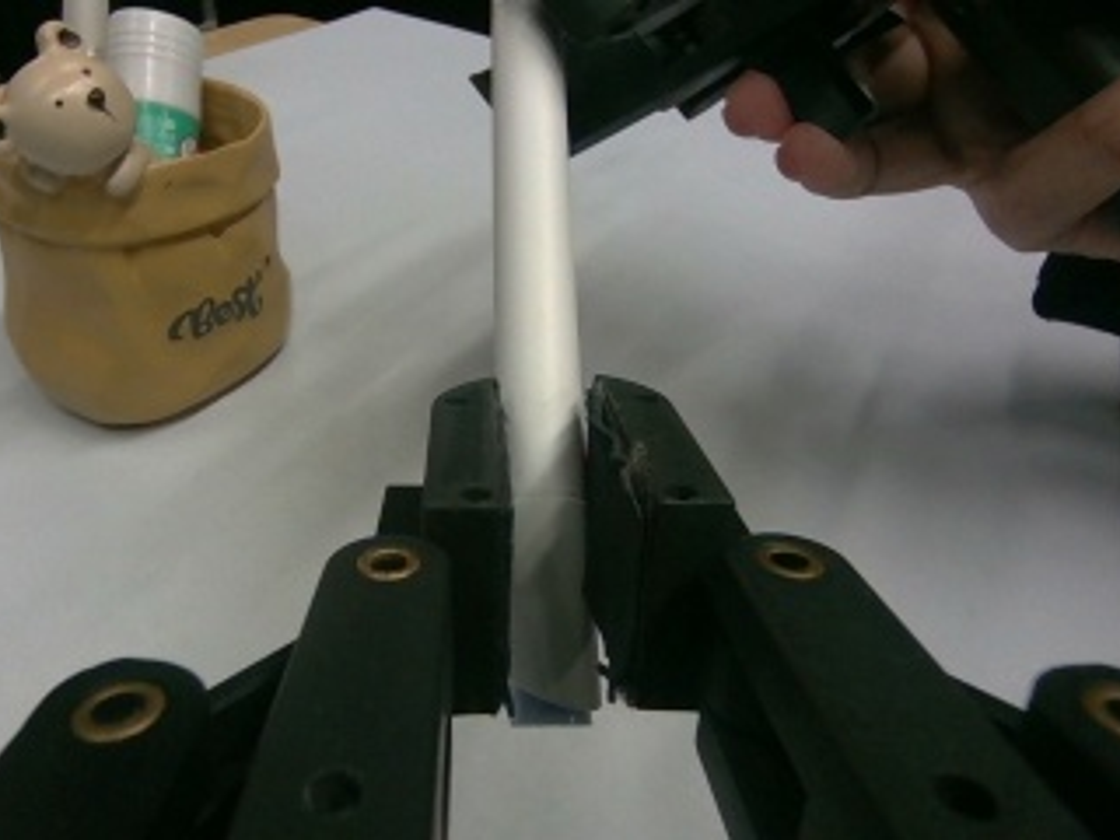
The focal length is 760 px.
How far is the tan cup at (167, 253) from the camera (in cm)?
20.4
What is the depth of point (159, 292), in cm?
20.0
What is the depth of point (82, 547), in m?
0.193
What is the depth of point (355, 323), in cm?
27.4
